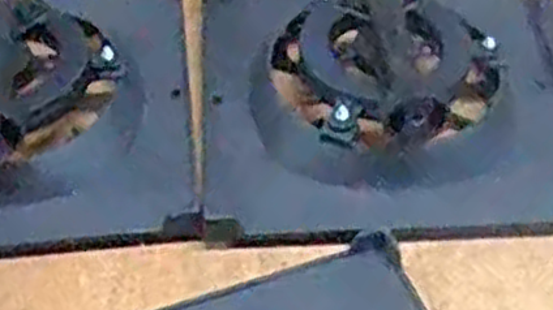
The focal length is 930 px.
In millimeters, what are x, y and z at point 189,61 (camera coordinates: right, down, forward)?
(-76, -82, 817)

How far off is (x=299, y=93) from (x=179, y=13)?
0.529 ft

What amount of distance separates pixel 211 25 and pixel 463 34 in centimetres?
22.9

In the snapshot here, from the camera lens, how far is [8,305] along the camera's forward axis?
0.654m

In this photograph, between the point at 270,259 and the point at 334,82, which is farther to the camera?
the point at 334,82

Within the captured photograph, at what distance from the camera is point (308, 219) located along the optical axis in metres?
0.692

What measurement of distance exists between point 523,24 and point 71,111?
1.273 ft

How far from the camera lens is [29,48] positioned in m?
0.735

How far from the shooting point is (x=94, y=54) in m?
0.752

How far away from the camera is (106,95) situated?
74.7cm

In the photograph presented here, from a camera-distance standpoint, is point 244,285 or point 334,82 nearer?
point 244,285

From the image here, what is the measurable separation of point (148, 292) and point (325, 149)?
168 mm

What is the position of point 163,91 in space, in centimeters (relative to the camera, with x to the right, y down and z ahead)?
(-9.5, -5.3, 77.9)

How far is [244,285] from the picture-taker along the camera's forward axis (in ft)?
2.153

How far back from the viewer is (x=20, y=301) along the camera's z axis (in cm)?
65.6

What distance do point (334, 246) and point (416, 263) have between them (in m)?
0.059

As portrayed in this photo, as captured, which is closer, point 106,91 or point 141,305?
point 141,305

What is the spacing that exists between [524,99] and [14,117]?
1.299ft

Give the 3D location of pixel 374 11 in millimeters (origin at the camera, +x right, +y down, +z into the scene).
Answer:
(79, -115, 747)

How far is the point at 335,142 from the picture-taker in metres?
0.698

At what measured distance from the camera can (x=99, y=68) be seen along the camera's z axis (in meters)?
0.749
